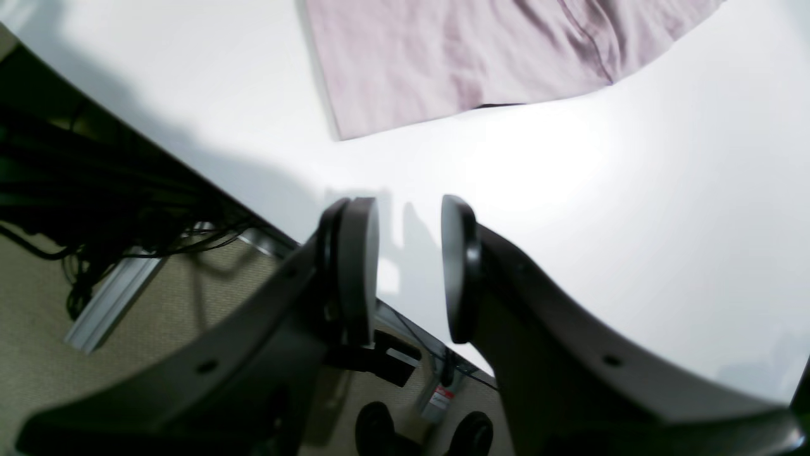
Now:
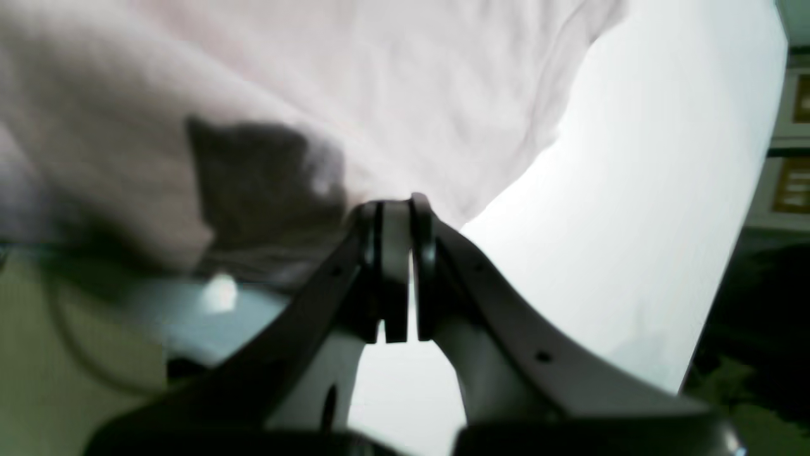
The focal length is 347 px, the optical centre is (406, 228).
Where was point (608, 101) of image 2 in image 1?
[698, 84]
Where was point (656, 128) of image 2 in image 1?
[761, 109]
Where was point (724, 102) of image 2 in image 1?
out of view
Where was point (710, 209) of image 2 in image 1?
out of view
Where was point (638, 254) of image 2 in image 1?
[753, 243]
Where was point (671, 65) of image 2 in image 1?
[771, 43]
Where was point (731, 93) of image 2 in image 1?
out of view
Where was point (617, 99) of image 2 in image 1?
[708, 82]
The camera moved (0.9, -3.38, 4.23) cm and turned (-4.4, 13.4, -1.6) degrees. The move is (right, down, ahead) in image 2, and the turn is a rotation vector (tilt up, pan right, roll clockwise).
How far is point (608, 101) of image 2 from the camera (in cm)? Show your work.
Match in image 1: (698, 84)
Lens distortion: small
With the camera's turn undone = (698, 84) rotated by (4.4, -13.4, 1.6) degrees = (590, 82)
Shift in y = 82 - 101 = -19 px
Pixels from centre = 82 - 228 = -146 px
Depth = (focal length * move down - pixels from centre * move ahead) / shift = (347 * (-3.38) - (-146) * 4.23) / (-19) = (-1172.86 - (-617.58)) / (-19) = -555.28 / (-19) = 29.2 cm
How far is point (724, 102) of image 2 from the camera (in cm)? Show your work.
Match in image 1: out of view, so can't triangulate
Depth by eye ≈ 42.2 cm
